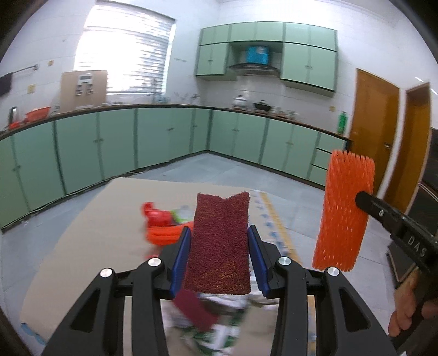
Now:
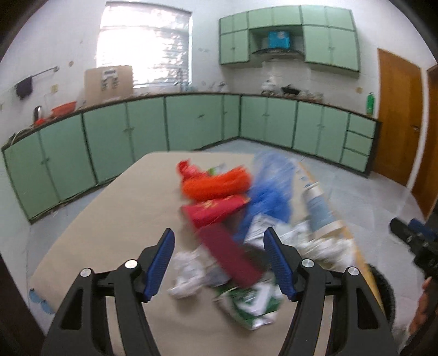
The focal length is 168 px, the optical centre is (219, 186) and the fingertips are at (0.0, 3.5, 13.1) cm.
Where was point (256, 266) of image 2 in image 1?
[212, 313]
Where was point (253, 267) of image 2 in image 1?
[209, 314]
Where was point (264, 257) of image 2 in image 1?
[218, 306]
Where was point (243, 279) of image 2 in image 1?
[201, 325]
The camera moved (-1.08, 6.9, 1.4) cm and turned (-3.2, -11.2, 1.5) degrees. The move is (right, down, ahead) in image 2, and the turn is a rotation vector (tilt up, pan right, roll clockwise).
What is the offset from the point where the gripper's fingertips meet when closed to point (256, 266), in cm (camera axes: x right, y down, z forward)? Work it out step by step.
Same point in image 1: (212, 313)
Lens distortion: too large to triangulate
Depth ~ 16.8 cm
Right of the camera ~ 4.2 cm
Down from the camera ~ 8.9 cm
Offset = (right, down, depth) - fingertips = (4.2, 8.9, 16.8) - (0.0, 3.5, 13.1) = (4.2, 5.4, 3.7) cm
Would the fingertips close on that exact spot? no
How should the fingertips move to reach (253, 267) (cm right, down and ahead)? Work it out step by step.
Same point in image 1: (209, 314)
Lens distortion: too large to triangulate
Depth ~ 16.5 cm
Right of the camera ~ 3.7 cm
Down from the camera ~ 8.9 cm
Offset = (right, down, depth) - fingertips = (3.7, 8.9, 16.5) - (0.0, 3.5, 13.1) = (3.7, 5.4, 3.4) cm
Would the fingertips close on that exact spot? no
